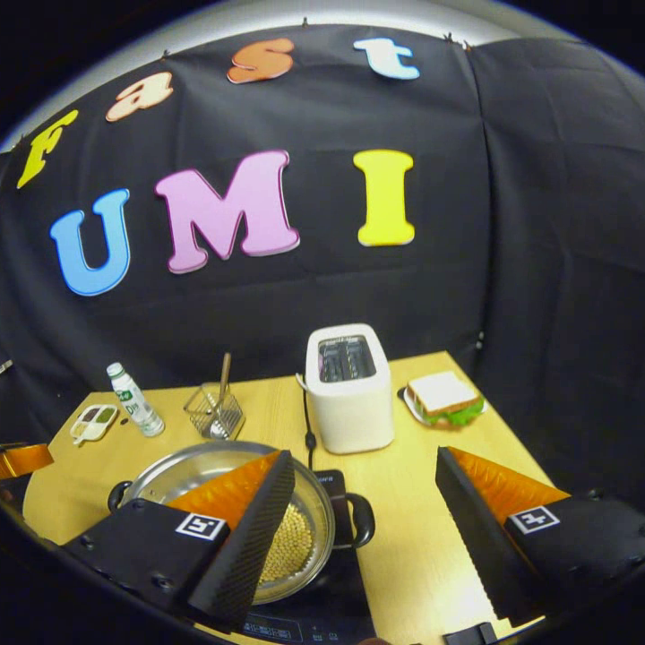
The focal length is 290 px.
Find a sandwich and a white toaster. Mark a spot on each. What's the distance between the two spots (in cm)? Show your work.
Sandwich: at (444, 399), depth: about 48.9 cm
White toaster: at (345, 365), depth: about 45.6 cm
Offset in the image plane: about 19.1 cm
Depth offset = 48.9 - 45.6 = 3.3 cm
Total distance = sqrt(offset in the image plane^2 + depth offset^2) = sqrt(19.1^2 + 3.3^2) = 19.4 cm
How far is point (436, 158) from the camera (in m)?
0.716
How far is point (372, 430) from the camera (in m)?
0.430
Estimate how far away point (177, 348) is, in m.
0.751
